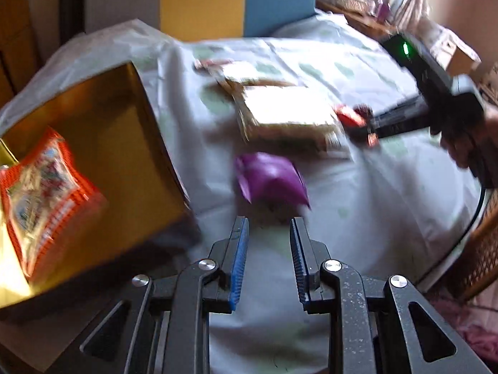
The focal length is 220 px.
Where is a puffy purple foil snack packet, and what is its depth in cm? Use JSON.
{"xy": [268, 177], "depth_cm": 17.8}
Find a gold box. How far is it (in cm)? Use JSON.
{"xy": [105, 119], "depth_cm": 24.3}
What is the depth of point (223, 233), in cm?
17.7
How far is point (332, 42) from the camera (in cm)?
77.5
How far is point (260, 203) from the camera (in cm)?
19.7
